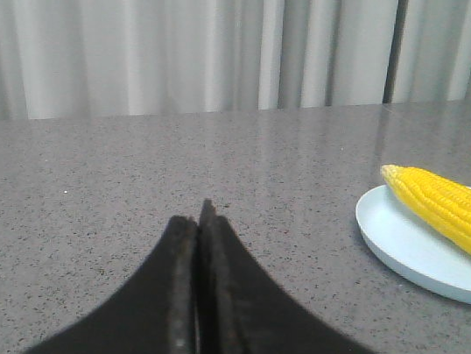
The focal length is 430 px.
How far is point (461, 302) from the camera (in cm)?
33.2
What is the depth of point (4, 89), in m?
0.749
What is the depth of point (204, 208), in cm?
13.0
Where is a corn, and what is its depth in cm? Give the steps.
Pixel: (446, 203)
Opposite edges: (424, 220), (453, 181)
Apparent size = sqrt((453 - 424)**2 + (220 - 181)**2) = 49 px
Actual size ~ 4.5 cm
Depth = focal length * actual size / apparent size = 430 * 4.5 / 49 = 39.5 cm
